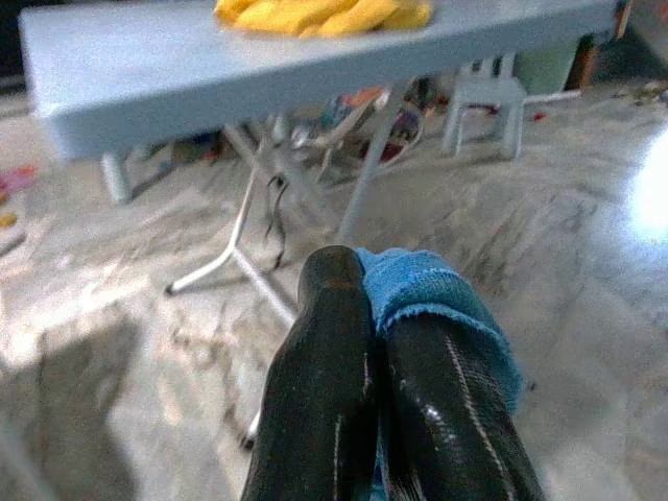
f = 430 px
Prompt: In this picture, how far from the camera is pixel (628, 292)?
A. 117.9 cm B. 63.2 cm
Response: A. 117.9 cm

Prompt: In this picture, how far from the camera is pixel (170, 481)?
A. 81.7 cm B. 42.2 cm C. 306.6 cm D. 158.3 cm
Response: A. 81.7 cm

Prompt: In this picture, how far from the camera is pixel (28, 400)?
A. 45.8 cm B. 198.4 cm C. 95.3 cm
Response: C. 95.3 cm

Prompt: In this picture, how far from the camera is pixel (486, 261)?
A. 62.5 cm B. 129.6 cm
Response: B. 129.6 cm

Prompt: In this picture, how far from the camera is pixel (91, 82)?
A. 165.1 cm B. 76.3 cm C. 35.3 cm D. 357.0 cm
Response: C. 35.3 cm

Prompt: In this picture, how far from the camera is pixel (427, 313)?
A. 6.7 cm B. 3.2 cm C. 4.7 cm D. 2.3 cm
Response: A. 6.7 cm

